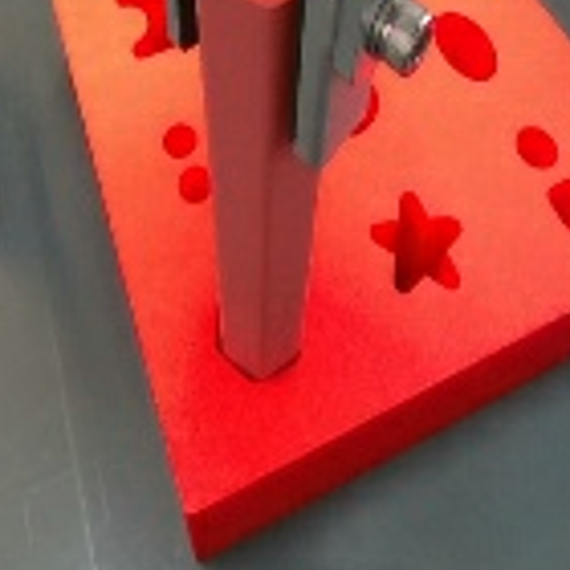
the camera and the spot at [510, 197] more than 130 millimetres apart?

yes

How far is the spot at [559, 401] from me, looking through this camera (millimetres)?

290 millimetres.

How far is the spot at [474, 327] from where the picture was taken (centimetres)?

The camera is 24 centimetres from the spot at [474, 327].

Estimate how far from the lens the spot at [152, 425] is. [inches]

The depth is 11 inches.

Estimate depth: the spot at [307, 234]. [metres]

The camera is 0.18 metres from the spot at [307, 234].

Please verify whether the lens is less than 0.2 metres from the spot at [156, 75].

no

